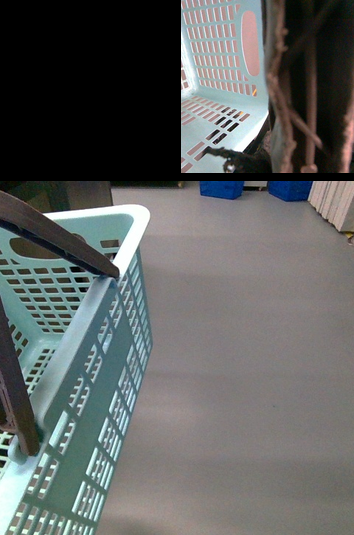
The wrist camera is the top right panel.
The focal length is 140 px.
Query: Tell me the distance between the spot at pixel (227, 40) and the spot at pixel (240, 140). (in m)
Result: 0.167 m
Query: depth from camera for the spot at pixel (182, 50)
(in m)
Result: 0.289 m
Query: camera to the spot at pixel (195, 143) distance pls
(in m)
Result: 0.206 m
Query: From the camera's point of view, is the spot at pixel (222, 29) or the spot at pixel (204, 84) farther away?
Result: the spot at pixel (204, 84)
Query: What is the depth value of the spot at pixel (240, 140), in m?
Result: 0.204 m
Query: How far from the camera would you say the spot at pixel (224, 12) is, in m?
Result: 0.234 m
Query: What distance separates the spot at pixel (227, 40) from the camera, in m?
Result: 0.249 m
